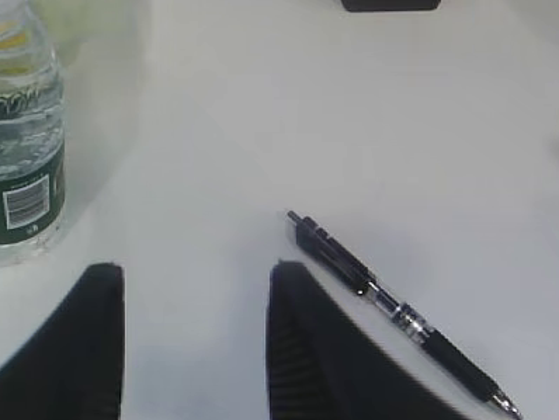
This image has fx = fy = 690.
sideways alignment to the black pen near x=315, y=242: right by 2.6 inches
fingertip plane to the black pen: 8.9 inches
